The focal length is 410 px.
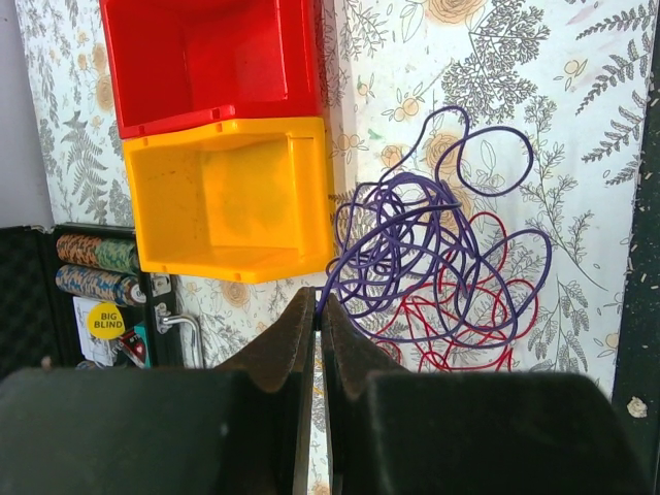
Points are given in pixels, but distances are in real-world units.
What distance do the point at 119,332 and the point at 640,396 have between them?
54.6cm

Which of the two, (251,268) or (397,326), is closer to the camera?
(251,268)

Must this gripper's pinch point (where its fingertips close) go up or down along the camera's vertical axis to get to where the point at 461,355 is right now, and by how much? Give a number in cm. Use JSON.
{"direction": "down", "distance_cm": 6.3}

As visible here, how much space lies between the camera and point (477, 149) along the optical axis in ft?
0.913

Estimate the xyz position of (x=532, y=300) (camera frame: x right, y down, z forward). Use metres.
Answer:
(0.146, 0.034, 0.279)

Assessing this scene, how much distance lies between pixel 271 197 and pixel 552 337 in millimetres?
254

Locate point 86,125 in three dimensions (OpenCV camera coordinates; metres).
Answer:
(-0.304, -0.162, 0.515)

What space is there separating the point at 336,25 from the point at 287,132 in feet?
0.322

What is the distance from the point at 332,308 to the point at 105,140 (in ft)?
1.619

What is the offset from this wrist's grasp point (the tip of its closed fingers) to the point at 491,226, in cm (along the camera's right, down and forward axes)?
(12.1, -3.5, 13.4)

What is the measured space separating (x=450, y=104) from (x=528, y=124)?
53 mm

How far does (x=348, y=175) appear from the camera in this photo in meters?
0.334

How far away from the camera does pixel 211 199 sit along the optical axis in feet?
1.372

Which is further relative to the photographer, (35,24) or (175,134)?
(35,24)

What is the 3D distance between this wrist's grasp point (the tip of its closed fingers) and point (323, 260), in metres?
0.172

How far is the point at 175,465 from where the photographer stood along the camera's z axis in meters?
0.030

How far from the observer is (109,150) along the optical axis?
19.65 inches

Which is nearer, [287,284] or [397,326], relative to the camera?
[397,326]

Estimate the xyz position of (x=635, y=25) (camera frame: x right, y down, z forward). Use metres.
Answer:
(0.175, -0.126, 0.223)

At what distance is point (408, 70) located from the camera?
0.292 m

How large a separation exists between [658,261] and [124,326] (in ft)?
1.816

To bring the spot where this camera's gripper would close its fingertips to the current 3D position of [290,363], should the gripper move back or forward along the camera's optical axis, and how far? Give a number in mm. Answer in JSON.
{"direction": "back", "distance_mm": 67}

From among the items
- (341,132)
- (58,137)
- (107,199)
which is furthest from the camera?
(58,137)

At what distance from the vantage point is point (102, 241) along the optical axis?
18.83 inches

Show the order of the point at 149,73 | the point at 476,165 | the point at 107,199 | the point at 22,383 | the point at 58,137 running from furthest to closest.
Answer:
the point at 58,137 → the point at 107,199 → the point at 149,73 → the point at 476,165 → the point at 22,383

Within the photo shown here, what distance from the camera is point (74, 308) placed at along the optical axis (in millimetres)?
567

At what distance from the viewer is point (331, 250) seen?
12.75 inches
